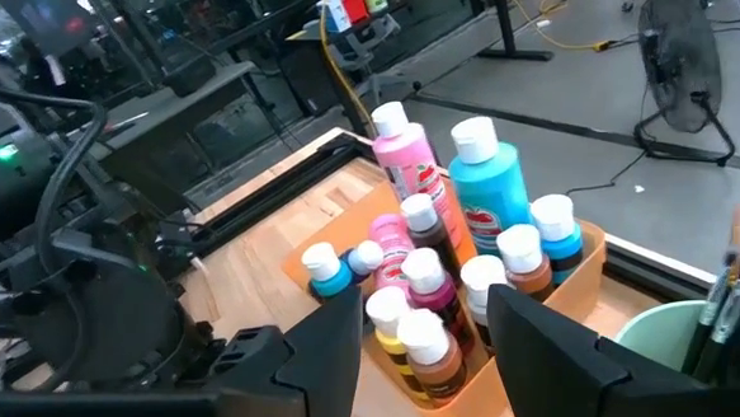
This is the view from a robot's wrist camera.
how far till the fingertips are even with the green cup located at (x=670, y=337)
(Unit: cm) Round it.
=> Moving straight along its axis, the tool tip reaches the level of the green cup located at (x=670, y=337) after 7 centimeters.
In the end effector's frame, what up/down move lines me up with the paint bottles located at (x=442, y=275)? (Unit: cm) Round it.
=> The TCP, moving up or down in the gripper's frame to center on the paint bottles located at (x=442, y=275), needs to go 8 centimeters down.
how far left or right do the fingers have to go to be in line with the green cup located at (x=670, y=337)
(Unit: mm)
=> Measured left/right from the fingertips, the green cup located at (x=670, y=337) sits 124 millimeters right.
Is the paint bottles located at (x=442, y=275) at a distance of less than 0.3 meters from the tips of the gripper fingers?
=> Yep.
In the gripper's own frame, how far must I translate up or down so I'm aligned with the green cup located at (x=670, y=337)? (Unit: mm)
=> In the gripper's own frame, the vertical correction needed to align with the green cup located at (x=670, y=337) is 63 millimeters down.
